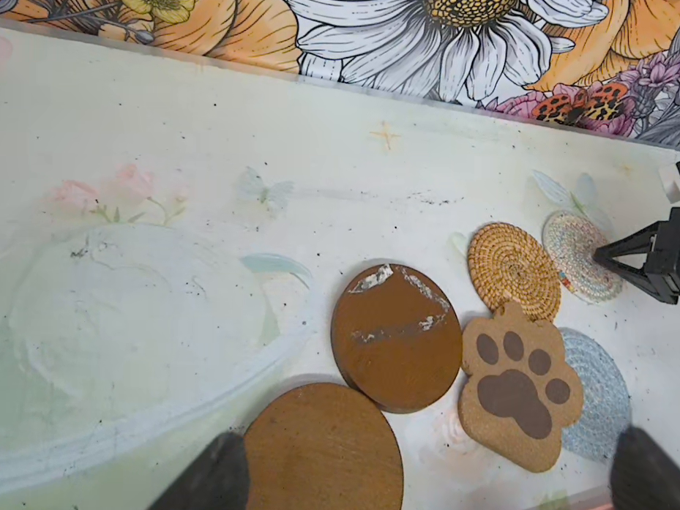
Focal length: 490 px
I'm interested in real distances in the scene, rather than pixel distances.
point-to-point distance point x=159, y=451–point x=483, y=166:
0.387 m
est. distance point x=135, y=258 to point x=615, y=155:
0.602 m
lens-to-point x=159, y=451 distance:
0.330 m
proximity winner point x=225, y=124 vs point x=637, y=223:
point x=225, y=124
point x=23, y=295 to point x=637, y=223 dist:
0.617 m
depth margin point x=615, y=155 over point x=135, y=258:
0.258 m
